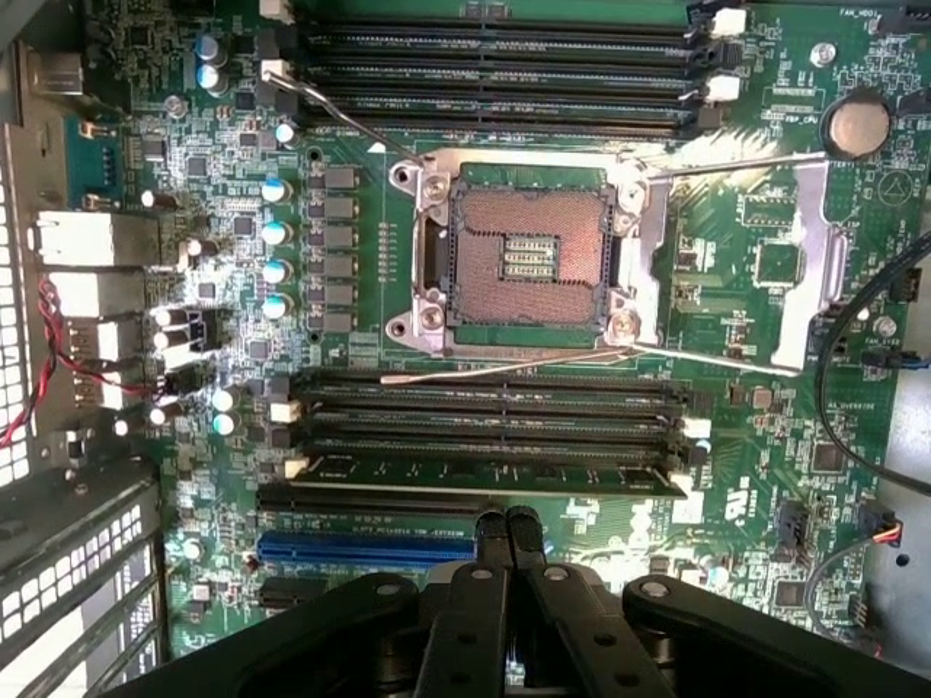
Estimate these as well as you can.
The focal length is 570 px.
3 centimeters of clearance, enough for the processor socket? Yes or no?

no

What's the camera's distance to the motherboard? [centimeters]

21.0

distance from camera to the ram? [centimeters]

20.7

